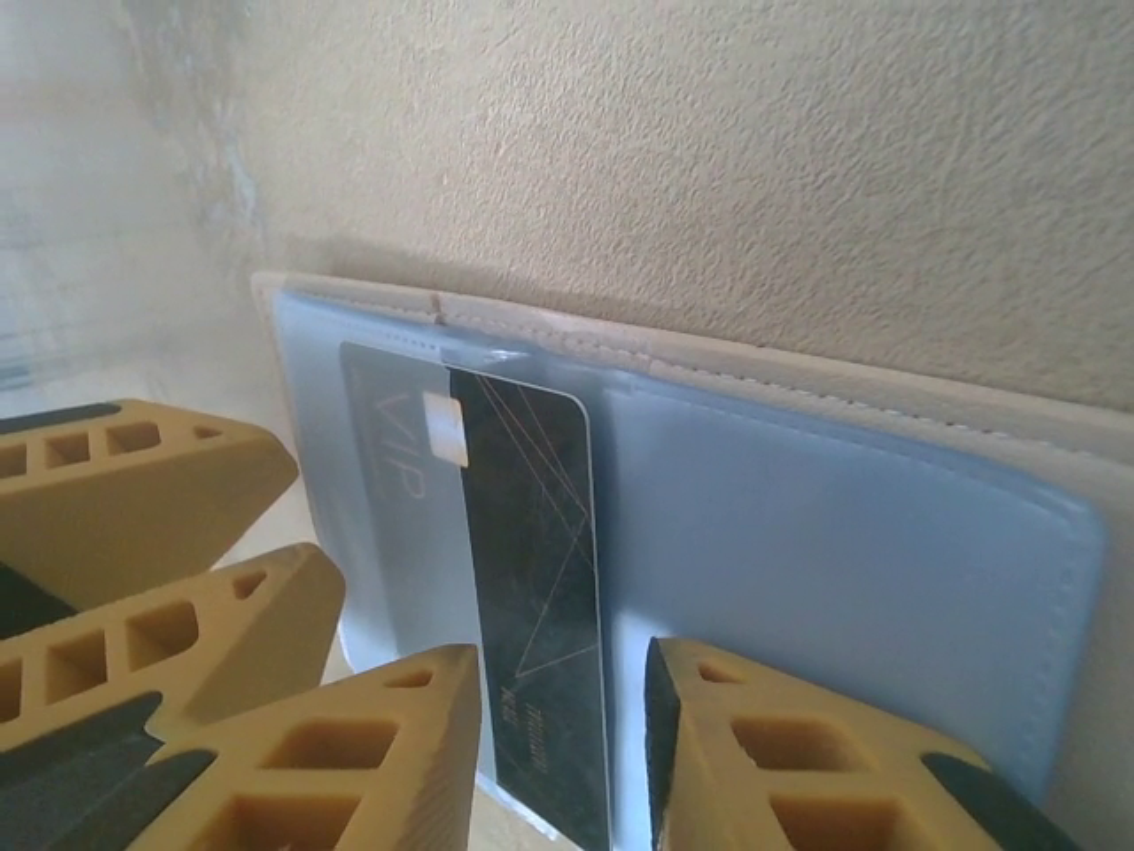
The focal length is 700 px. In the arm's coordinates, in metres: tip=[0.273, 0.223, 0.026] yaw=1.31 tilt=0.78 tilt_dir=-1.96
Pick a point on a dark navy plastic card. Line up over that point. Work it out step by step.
Dark navy plastic card: pixel (527, 532)
Where the gripper would land: (612, 642)
Gap right in the image ≈ -0.016 m
Gap up in the image ≈ 0.011 m
Image right, in the arm's axes = (cos(yaw), sin(yaw)) = (cos(1.31), sin(1.31)) = (0.258, 0.966)
Image up, in the arm's axes = (-sin(yaw), cos(yaw)) = (-0.966, 0.258)
Move = gap right * image right + gap up * image up = -0.016 * (0.258, 0.966) + 0.011 * (-0.966, 0.258) = (-0.015, -0.013) m
Goal = tip + move = (0.273, 0.223) + (-0.015, -0.013) = (0.258, 0.210) m
Length of the move = sqrt((-0.015)^2 + (-0.013)^2) = 0.01985 m
Lined up already (within 0.02 m)? 0.01985 < 0.02, so yes
